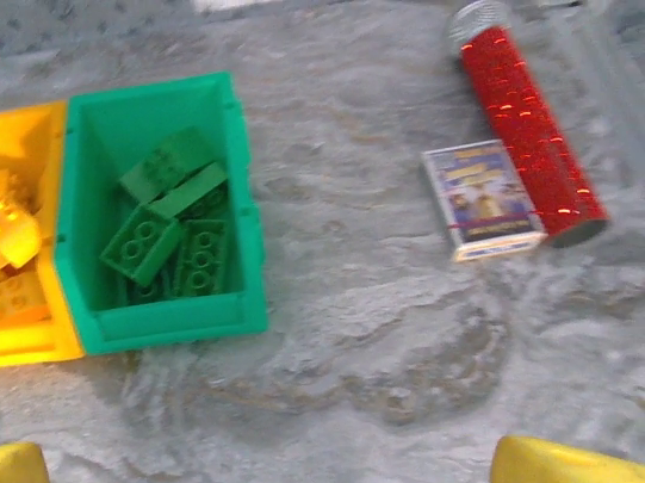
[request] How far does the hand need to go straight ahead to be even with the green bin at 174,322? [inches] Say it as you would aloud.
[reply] seven inches
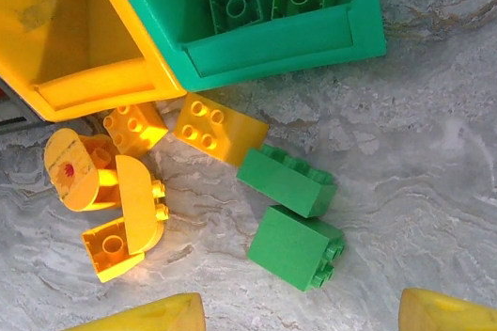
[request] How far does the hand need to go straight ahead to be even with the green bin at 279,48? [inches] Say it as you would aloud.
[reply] five inches
